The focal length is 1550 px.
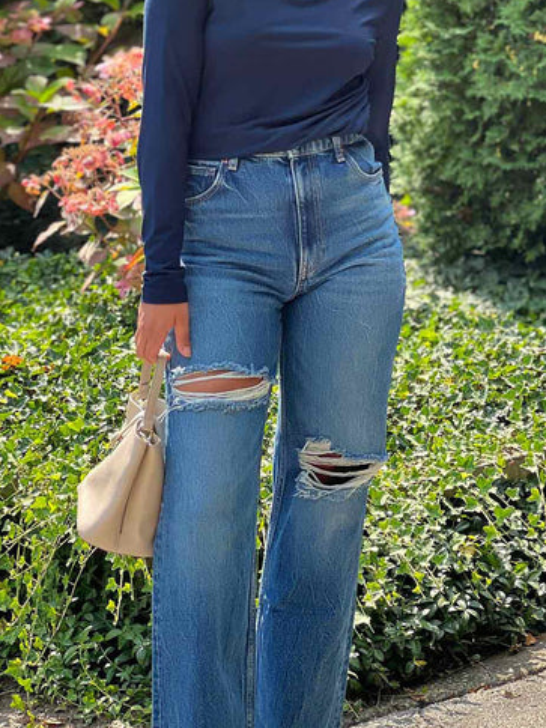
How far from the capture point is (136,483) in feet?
8.33

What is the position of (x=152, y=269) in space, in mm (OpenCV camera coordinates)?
(-192, -150, 2469)

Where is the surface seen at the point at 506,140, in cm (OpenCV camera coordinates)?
(90, -86, 595)

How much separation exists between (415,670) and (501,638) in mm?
279

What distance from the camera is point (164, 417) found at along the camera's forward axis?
255cm

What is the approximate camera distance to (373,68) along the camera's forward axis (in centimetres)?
269

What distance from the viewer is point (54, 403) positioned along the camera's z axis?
4.32 meters

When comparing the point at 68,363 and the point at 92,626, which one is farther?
the point at 68,363

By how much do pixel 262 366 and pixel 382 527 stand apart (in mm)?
1291

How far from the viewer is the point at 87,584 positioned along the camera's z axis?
11.8 feet

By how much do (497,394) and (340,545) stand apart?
1.81 meters

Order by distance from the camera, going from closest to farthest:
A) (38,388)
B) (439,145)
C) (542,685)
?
1. (542,685)
2. (38,388)
3. (439,145)

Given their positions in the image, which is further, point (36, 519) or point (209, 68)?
point (36, 519)

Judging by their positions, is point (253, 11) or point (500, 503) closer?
point (253, 11)

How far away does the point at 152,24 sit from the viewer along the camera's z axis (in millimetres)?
2441

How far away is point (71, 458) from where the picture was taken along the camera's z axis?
392 cm

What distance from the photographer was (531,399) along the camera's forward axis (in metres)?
4.46

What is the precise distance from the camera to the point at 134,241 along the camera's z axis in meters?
5.44

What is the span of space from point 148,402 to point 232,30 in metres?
0.62

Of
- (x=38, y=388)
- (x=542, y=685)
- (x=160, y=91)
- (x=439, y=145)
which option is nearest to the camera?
(x=160, y=91)

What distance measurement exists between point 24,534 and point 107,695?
48 cm

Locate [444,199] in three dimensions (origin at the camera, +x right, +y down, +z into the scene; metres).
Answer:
(0.69, -0.66, 6.21)

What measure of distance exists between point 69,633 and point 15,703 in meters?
0.20
